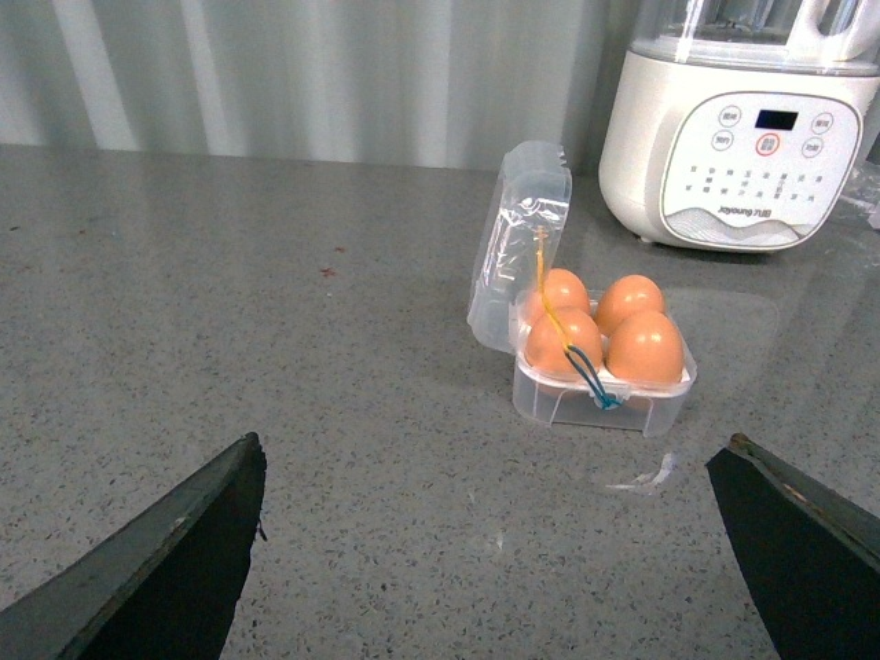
What is the fingertip distance to the egg seen at (646, 347)?
[A] 11.3 cm
[B] 21.7 cm

[B]

